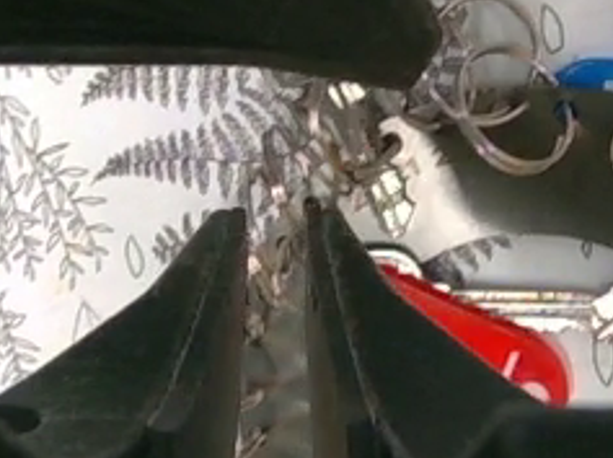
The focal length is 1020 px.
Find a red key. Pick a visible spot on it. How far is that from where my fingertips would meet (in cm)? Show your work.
Where the fingertips would meet: at (273, 230), depth ~ 14.9 cm
Red key: at (544, 371), depth ~ 18.6 cm
Ahead = object depth - fingertip depth = 18.6 - 14.9 = 3.7 cm
Right of the fingertips ~ 4.9 cm
Down from the fingertips ~ 3.1 cm
Straight-line distance = sqrt(ahead**2 + right**2 + down**2) = sqrt(3.7**2 + 4.9**2 + 3.1**2) = 6.9 cm
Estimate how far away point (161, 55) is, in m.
0.139
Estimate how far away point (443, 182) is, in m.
0.191
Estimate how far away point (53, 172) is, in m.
0.243
